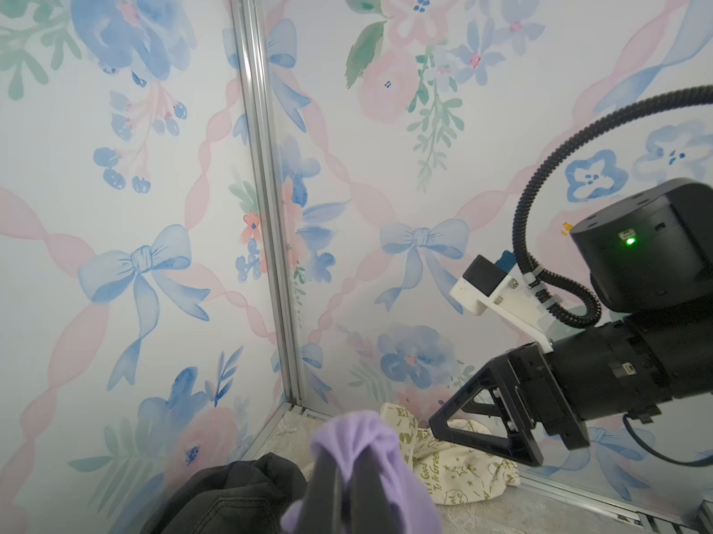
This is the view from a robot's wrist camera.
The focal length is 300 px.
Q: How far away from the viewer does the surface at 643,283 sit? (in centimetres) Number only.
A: 19.9
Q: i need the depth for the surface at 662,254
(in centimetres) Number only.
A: 19.1
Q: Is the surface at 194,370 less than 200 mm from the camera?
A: No
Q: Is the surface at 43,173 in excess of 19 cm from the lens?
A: Yes
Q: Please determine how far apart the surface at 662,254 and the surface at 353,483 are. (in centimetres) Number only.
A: 22.9
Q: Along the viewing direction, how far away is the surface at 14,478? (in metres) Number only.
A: 0.267
